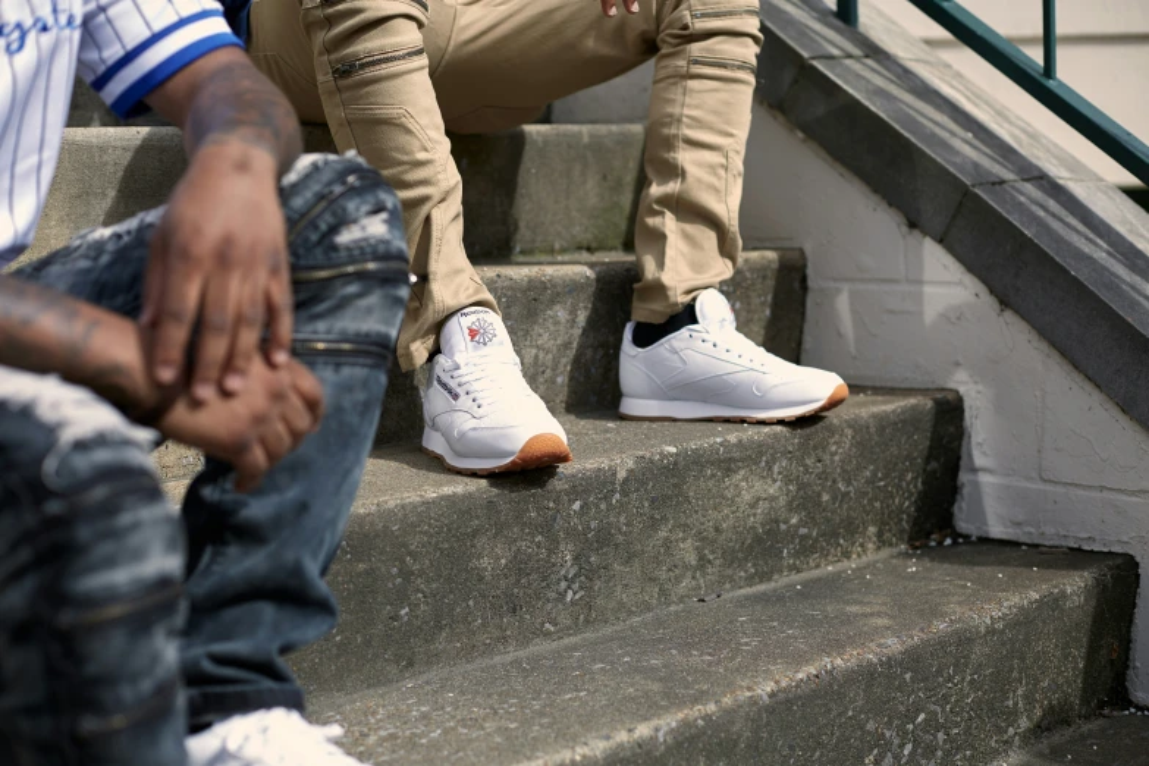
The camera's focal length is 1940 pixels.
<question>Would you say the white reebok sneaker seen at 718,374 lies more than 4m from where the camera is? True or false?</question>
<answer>false</answer>
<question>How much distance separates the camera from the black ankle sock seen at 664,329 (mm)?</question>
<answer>2358mm</answer>
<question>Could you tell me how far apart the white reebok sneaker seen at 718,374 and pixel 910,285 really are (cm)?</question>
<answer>42.5cm</answer>
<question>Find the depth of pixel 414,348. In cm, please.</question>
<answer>213.6cm</answer>
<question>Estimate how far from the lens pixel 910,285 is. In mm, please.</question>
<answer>2591mm</answer>
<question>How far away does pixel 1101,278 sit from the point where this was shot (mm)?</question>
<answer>2394mm</answer>
